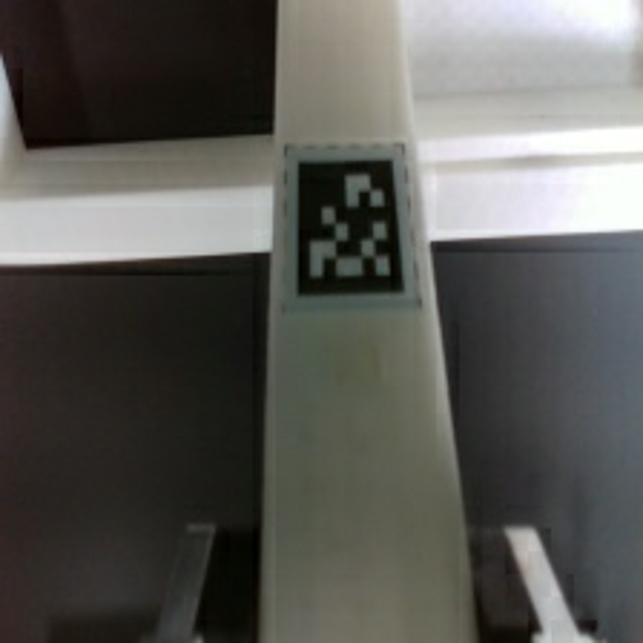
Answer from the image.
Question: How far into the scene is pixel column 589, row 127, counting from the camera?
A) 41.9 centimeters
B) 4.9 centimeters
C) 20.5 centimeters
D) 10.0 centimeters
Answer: C

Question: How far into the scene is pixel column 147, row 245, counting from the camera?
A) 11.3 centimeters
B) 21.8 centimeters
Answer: B

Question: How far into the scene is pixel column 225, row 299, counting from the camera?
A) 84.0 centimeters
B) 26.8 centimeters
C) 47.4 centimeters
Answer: B

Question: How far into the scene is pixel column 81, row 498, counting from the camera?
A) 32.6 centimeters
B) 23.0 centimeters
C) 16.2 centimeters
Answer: A

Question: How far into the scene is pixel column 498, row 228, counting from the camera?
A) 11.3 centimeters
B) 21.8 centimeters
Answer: B

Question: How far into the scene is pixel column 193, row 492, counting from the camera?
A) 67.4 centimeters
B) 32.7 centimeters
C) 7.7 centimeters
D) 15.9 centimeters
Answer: B

